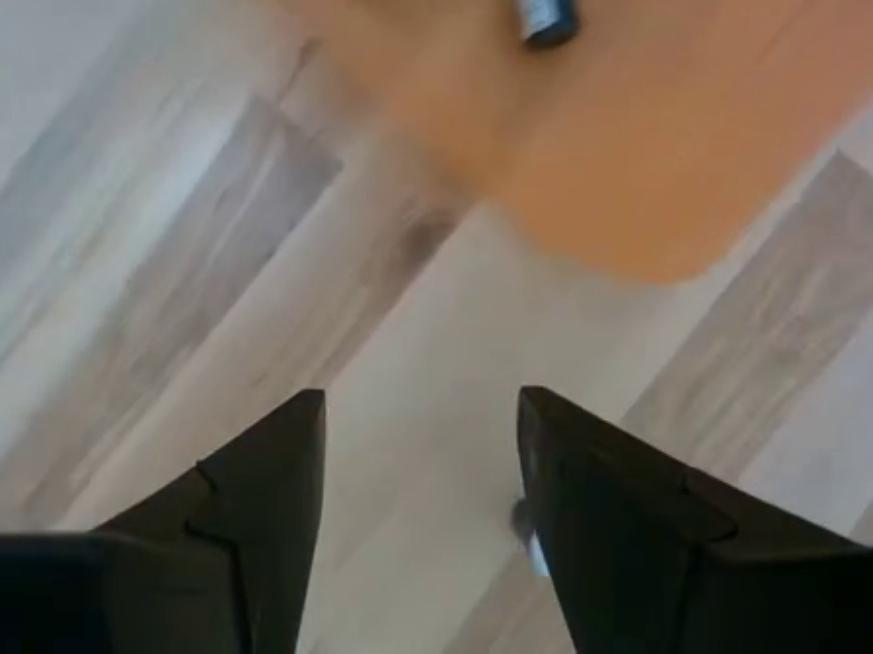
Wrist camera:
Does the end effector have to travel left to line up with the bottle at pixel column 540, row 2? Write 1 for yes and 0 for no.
0
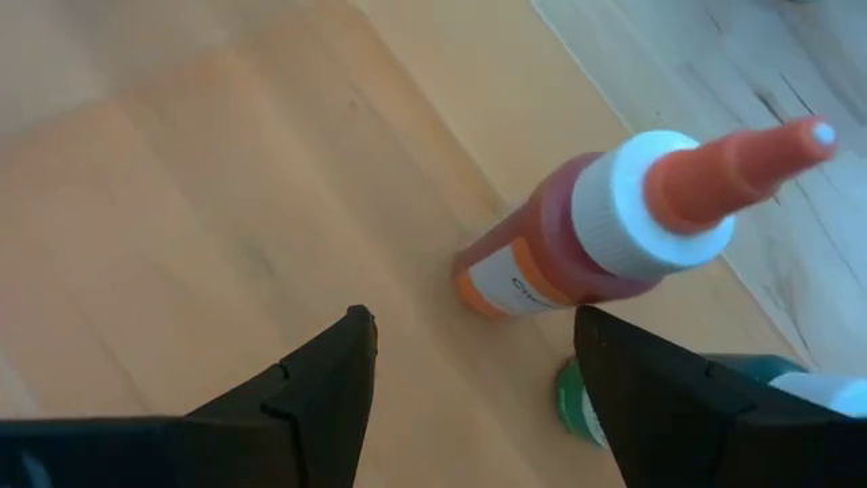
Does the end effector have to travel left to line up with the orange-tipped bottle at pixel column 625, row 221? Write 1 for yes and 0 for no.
0
